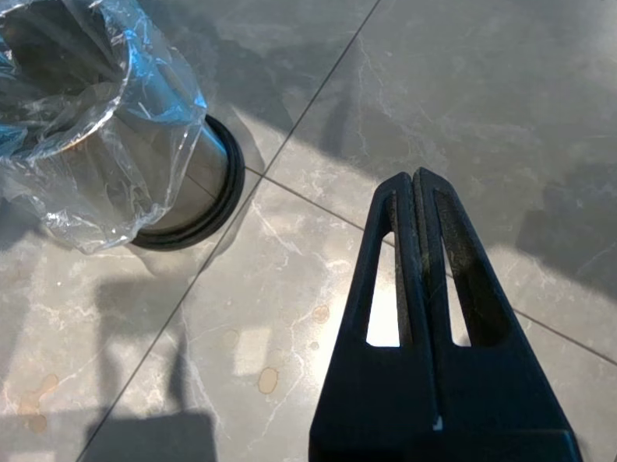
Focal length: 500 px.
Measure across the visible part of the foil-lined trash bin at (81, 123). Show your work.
Physical size ~ 22.6 cm
Edge pixels: (0, 191), (172, 48)
Size in the image = sqrt((172 - 0)**2 + (191 - 48)**2) = 224 px
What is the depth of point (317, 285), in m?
0.688
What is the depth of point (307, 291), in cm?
68.7
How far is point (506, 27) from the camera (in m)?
0.783
